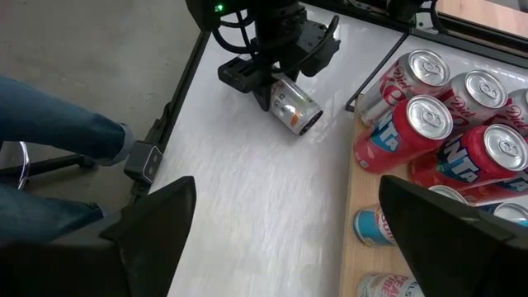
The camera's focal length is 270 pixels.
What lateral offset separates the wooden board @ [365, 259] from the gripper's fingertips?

Right by 12.2 cm

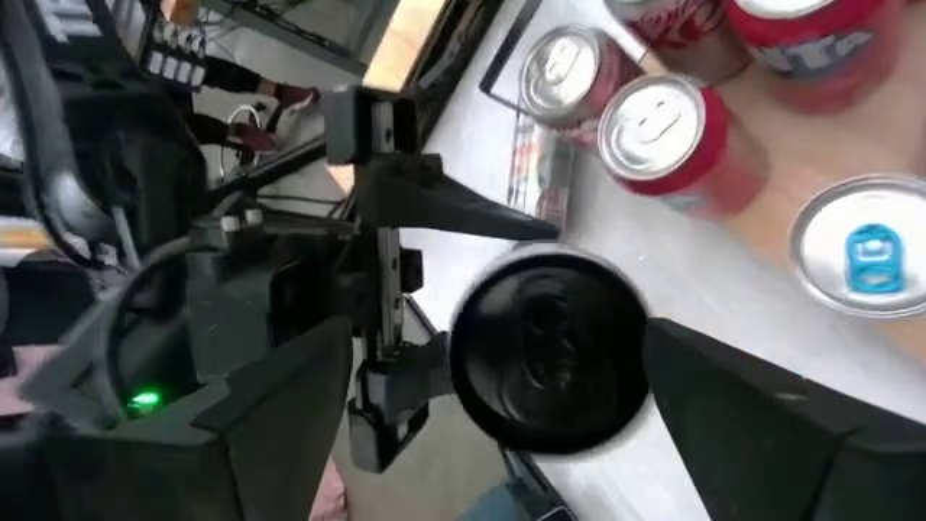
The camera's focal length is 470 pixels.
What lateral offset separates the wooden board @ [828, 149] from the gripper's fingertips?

Right by 21.2 cm

